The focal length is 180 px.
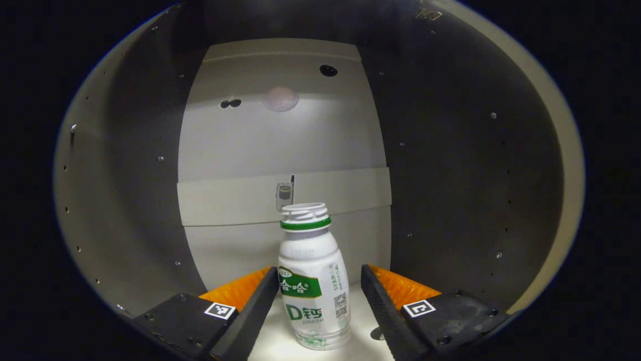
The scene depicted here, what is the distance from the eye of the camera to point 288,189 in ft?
0.898

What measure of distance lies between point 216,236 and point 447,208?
34.5cm

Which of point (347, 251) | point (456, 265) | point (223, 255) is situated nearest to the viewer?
point (456, 265)

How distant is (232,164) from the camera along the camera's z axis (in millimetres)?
257

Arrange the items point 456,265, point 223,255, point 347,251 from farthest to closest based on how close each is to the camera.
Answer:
point 347,251
point 223,255
point 456,265

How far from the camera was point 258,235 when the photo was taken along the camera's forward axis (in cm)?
25.9

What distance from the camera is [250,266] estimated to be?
25.2 cm

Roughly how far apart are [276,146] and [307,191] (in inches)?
3.79

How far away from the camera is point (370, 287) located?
0.112 metres

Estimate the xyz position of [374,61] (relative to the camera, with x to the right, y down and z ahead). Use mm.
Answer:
(115, -283, 283)

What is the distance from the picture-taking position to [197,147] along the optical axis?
24.3 cm

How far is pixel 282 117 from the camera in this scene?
28.1 centimetres

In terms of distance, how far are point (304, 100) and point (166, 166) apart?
0.264 metres

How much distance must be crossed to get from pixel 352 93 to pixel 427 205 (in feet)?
0.902

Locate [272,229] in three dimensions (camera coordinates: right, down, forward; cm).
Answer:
(-7.6, 8.7, 26.5)

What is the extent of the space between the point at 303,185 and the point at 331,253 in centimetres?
16.8

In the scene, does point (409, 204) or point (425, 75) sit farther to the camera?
point (409, 204)

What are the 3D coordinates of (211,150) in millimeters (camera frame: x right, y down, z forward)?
(-178, -56, 249)

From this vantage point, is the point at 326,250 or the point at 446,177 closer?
the point at 326,250

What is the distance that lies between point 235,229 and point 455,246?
1.062 ft

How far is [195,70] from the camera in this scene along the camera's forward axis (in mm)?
232

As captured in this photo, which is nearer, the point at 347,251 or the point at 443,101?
the point at 443,101

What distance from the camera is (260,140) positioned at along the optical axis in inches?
10.65
